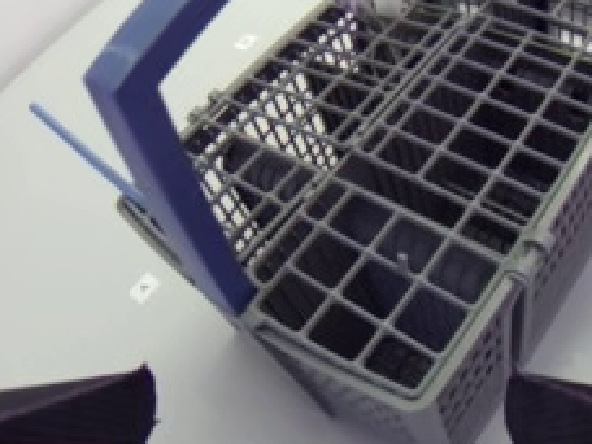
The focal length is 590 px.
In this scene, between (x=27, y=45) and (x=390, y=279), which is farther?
(x=27, y=45)

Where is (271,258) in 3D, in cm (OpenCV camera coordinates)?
(-0.8, 1.2, 18.8)

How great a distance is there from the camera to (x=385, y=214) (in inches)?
7.44

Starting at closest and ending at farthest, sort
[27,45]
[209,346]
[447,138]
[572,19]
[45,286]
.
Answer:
[447,138], [572,19], [209,346], [45,286], [27,45]

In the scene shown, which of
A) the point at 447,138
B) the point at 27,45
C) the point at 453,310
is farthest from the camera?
the point at 27,45

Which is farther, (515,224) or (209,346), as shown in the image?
(209,346)

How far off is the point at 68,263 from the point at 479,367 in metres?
0.307

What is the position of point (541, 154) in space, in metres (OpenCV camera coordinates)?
(0.080, -0.022, 0.180)

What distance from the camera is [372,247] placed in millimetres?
178

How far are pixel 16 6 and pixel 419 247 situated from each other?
0.582 m

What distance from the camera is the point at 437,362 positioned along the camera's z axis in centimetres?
15.2

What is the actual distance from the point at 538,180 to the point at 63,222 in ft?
1.148

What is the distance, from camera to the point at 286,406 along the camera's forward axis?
0.286 m

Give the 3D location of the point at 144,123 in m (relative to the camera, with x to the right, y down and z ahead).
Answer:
(-0.034, -0.022, 0.128)

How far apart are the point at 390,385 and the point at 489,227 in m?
0.061

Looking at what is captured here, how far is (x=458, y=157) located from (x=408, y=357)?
0.071 meters

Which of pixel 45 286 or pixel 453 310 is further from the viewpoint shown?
pixel 45 286

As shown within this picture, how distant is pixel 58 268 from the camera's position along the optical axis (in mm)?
393

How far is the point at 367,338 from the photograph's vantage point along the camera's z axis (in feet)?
0.580

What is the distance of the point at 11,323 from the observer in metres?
0.378

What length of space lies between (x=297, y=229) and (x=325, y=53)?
0.299ft

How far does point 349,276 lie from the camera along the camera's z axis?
17.5 cm

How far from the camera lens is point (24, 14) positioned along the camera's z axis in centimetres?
58.4
